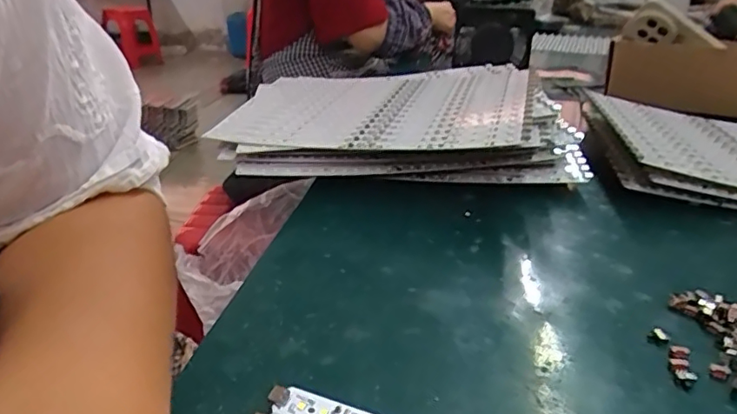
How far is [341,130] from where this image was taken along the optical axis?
0.53 m

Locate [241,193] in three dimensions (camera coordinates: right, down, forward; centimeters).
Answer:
(-21.8, -2.3, 98.2)

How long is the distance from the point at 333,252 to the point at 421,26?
85.3 cm

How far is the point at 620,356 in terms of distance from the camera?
0.993 ft

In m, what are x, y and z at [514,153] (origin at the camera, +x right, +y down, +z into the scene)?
(0.127, -0.046, 0.497)

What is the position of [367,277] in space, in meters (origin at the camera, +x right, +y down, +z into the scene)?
(-0.001, 0.046, 0.373)

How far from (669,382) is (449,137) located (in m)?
0.26

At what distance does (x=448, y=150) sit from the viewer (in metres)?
0.46

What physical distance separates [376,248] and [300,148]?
0.472ft

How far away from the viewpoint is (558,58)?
1.30 m

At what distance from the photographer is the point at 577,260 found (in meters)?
0.40

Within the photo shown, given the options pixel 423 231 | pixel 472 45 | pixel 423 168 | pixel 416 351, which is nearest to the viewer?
pixel 416 351

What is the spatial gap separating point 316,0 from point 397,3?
0.17 metres

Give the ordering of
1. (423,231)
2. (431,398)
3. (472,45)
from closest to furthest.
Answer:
(431,398)
(423,231)
(472,45)

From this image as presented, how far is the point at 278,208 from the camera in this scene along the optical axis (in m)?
0.74

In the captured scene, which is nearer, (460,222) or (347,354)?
(347,354)

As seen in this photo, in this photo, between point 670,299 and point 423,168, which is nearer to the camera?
point 670,299

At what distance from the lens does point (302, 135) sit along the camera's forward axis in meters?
0.51

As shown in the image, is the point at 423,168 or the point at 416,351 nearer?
the point at 416,351

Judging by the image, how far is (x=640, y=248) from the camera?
1.383ft

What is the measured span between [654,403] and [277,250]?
0.25 m

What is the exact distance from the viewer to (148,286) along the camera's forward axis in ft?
0.79
